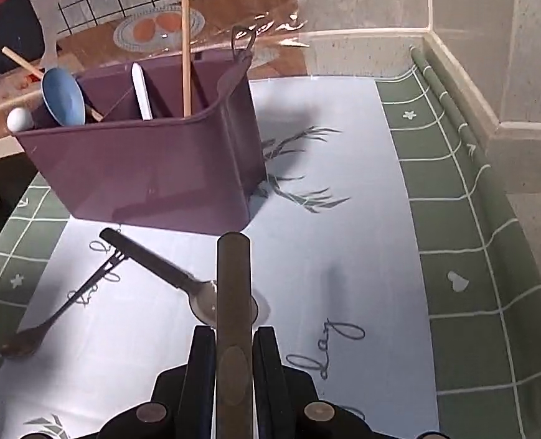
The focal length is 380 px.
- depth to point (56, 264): 0.29 m
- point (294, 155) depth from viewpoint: 0.33 m
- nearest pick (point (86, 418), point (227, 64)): point (86, 418)
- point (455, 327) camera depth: 0.20 m
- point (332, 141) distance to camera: 0.34 m
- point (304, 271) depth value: 0.25 m
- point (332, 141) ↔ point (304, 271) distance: 0.14 m
